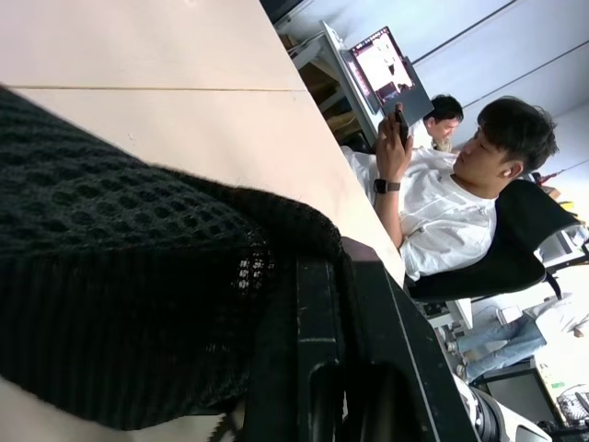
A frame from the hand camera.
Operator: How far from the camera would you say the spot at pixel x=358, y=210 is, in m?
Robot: 0.632 meters
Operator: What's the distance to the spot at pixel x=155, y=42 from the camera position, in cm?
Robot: 32.4 centimeters
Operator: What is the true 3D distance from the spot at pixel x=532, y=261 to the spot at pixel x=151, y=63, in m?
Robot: 0.976 meters
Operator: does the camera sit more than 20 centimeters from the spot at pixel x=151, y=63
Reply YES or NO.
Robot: YES
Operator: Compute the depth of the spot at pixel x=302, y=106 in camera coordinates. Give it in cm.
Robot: 62.1 centimeters
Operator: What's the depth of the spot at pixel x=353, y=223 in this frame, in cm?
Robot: 58.2 centimeters
